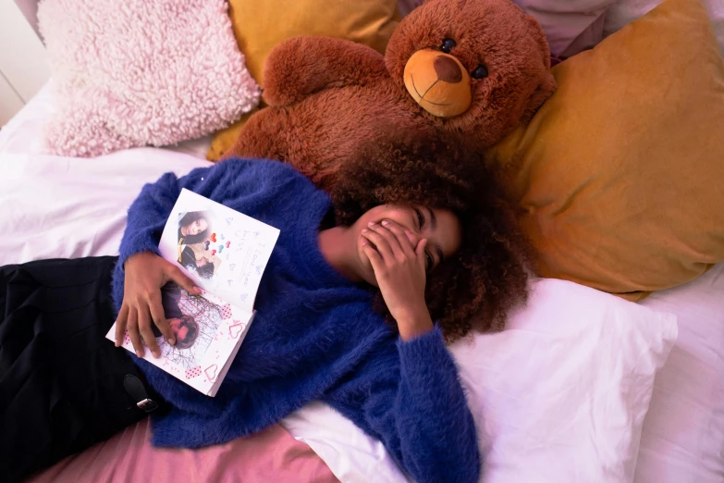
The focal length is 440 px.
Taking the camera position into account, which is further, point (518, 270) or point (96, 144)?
point (96, 144)

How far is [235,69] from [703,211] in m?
0.99

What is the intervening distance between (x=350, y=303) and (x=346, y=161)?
30 centimetres

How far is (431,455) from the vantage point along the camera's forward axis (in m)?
0.71

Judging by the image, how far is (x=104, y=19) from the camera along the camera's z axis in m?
1.04

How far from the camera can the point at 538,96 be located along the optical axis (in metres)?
0.88

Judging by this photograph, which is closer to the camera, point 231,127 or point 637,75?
point 637,75

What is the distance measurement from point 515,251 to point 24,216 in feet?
3.40

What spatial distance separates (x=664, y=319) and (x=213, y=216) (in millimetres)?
799

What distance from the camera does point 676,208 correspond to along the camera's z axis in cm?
79

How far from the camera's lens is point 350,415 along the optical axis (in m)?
0.81

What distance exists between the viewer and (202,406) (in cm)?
80

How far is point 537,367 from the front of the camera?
0.78m

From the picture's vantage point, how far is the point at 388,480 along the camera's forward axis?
75 centimetres

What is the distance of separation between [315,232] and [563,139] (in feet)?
1.70

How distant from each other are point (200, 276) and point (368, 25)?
67 centimetres

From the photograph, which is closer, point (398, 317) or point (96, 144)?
point (398, 317)

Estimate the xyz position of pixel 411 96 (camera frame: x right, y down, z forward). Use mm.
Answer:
(101, -298, 916)

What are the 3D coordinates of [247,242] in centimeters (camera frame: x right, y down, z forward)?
(-20, 0, 76)

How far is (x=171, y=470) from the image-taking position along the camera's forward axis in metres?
0.77

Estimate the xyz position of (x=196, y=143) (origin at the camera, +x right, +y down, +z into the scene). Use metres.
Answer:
(-0.43, -0.25, 1.16)
